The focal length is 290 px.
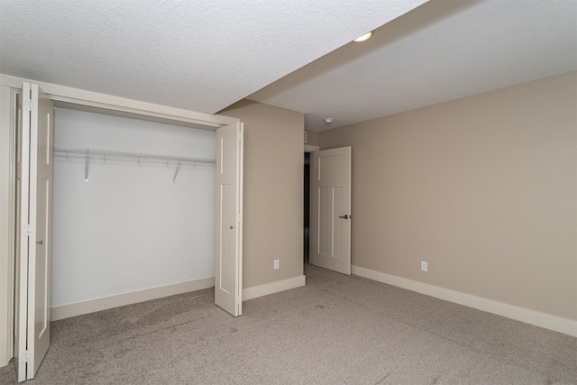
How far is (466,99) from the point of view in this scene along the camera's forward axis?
3.41 meters

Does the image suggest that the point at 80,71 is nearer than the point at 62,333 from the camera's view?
Yes

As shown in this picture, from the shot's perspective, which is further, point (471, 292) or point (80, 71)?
point (471, 292)

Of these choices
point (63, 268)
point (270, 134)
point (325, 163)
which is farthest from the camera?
point (325, 163)

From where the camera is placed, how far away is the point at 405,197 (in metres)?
4.05

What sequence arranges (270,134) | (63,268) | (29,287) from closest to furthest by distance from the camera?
(29,287) → (63,268) → (270,134)

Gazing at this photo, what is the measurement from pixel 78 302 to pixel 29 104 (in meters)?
2.06

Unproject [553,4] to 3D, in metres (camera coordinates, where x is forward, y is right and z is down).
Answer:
(1.71, 1.55, -1.10)

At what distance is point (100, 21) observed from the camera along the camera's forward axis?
1.58 metres

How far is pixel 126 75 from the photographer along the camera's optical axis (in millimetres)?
2287

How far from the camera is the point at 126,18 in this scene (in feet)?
5.12

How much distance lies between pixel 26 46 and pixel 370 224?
418 cm

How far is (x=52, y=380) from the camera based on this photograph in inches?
79.1

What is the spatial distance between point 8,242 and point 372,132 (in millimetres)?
4281

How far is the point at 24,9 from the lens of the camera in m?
1.48

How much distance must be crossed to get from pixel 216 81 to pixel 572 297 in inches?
147

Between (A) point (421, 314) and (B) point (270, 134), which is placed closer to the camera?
(A) point (421, 314)

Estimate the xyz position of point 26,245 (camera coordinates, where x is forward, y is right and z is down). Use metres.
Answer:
(2.00, -1.80, 0.36)

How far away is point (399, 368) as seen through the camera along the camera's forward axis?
2.17 metres

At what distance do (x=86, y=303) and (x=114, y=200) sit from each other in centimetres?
110

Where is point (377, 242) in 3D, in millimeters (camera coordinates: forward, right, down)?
(4375, 1330, 743)

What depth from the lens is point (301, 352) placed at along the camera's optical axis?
2385 millimetres

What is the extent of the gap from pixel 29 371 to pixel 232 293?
5.29 feet
